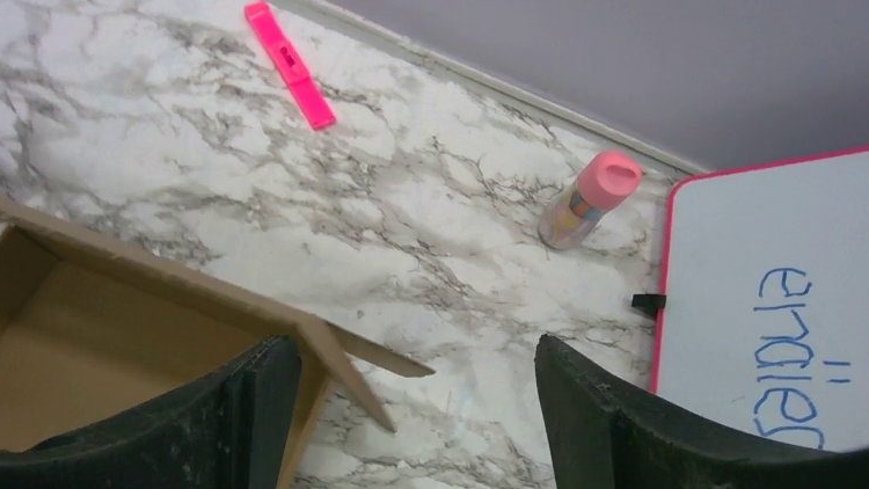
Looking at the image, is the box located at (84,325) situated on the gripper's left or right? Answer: With the gripper as reference, the box located at (84,325) sits to the left.
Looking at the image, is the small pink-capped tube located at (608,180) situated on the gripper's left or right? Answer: With the gripper as reference, the small pink-capped tube located at (608,180) sits to the right.
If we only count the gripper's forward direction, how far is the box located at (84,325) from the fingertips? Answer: The approach depth from the fingertips to the box located at (84,325) is about 153mm.
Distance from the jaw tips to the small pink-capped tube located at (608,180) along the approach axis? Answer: The axial distance from the jaws to the small pink-capped tube located at (608,180) is 236mm.
